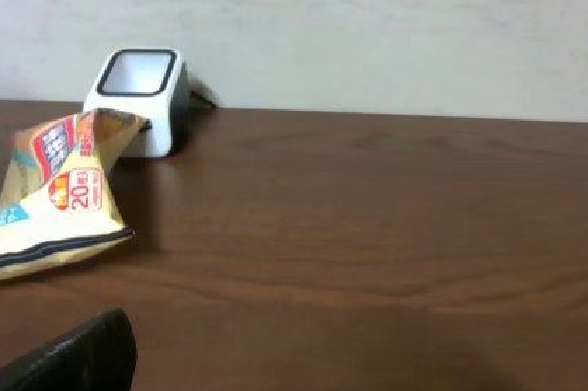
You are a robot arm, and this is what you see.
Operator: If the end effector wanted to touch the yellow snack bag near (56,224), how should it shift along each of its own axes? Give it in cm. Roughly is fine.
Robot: You'd move 20 cm left, 8 cm down and 19 cm forward.
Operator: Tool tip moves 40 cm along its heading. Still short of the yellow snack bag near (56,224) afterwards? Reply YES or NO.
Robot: NO
